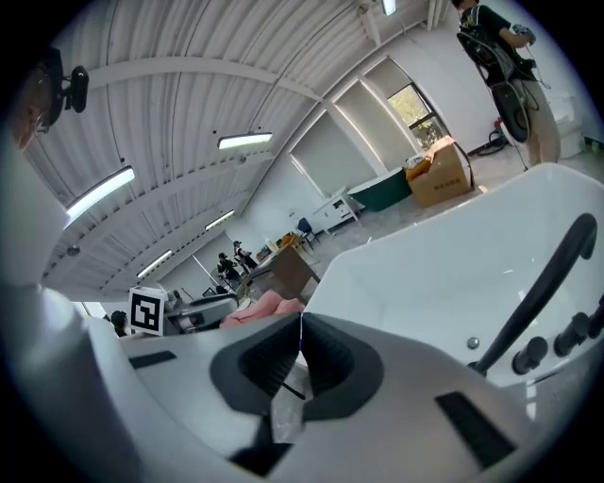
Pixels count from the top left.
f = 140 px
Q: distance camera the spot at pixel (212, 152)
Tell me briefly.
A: Looking through the camera, the spot at pixel (212, 152) is about 208 centimeters away.
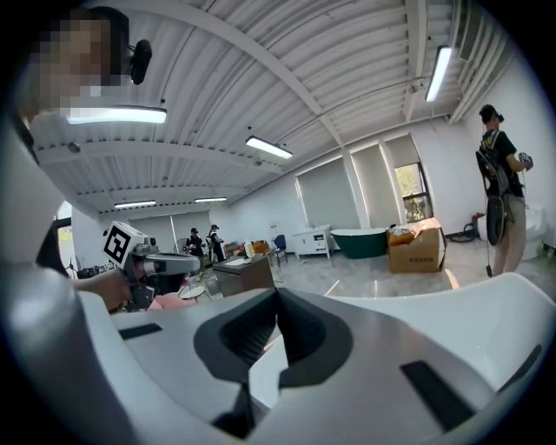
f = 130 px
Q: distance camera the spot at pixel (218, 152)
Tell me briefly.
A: Looking through the camera, the spot at pixel (218, 152) is about 232 centimeters away.
